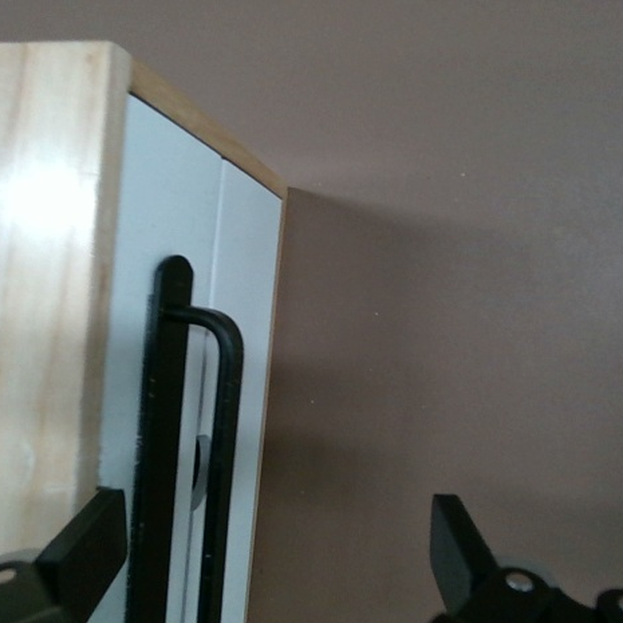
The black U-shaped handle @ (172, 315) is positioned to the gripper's left.
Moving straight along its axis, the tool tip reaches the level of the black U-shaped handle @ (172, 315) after 1.9 inches.
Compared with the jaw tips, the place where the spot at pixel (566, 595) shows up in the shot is lower.
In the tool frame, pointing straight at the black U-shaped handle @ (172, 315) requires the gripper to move up.
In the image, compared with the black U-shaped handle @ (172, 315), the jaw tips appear lower.
